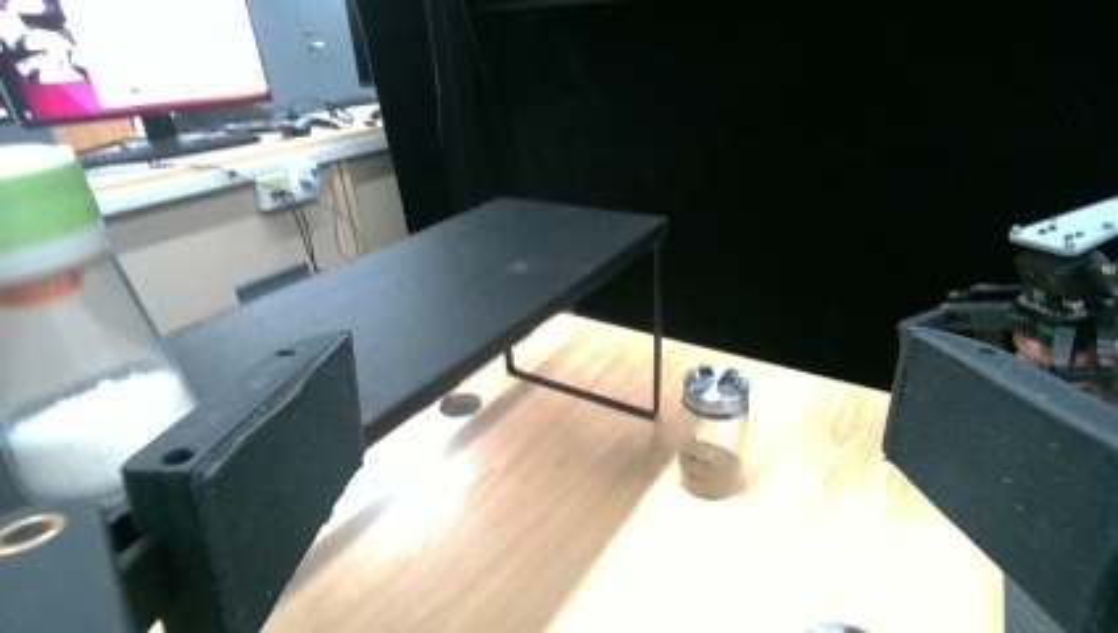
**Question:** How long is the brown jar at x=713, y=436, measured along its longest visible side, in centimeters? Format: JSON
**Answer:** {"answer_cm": 12.5}

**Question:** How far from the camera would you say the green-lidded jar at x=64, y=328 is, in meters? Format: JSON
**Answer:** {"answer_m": 0.209}

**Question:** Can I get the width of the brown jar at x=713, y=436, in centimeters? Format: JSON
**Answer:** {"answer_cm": 5.6}

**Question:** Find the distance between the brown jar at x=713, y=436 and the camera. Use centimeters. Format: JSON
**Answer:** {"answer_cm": 50.2}

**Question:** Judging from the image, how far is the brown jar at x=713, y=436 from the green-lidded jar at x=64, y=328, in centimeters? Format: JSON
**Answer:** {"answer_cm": 44.2}

